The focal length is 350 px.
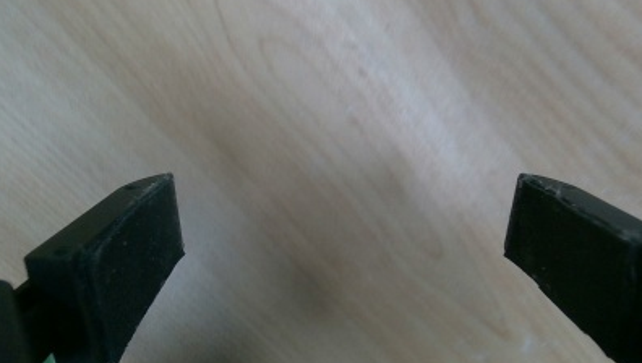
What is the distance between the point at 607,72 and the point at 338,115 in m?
0.104

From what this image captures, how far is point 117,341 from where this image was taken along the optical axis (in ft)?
0.211

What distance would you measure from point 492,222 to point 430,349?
58mm

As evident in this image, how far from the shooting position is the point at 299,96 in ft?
0.404

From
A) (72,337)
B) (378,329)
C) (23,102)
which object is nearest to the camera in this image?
(72,337)

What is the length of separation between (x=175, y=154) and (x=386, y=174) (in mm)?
76

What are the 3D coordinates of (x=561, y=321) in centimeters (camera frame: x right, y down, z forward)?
(10.3, 6.0, 14.9)

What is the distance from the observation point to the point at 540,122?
132mm

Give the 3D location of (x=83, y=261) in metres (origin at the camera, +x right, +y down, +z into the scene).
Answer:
(-0.038, 0.013, 0.056)

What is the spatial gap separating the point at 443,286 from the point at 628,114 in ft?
0.321

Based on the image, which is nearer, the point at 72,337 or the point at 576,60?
the point at 72,337

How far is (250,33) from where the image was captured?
0.118 meters

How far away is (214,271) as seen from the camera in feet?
0.436

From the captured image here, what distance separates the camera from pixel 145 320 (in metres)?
0.134

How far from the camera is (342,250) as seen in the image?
0.443ft

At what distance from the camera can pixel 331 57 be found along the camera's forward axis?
122 mm

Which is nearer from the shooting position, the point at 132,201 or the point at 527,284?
the point at 132,201

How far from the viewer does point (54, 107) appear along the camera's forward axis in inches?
4.64

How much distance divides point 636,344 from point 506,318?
0.095 meters

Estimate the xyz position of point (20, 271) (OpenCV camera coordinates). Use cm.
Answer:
(-10.8, 3.2, 12.7)

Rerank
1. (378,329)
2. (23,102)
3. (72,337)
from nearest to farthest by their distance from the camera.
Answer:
(72,337)
(23,102)
(378,329)

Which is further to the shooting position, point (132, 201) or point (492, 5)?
point (492, 5)
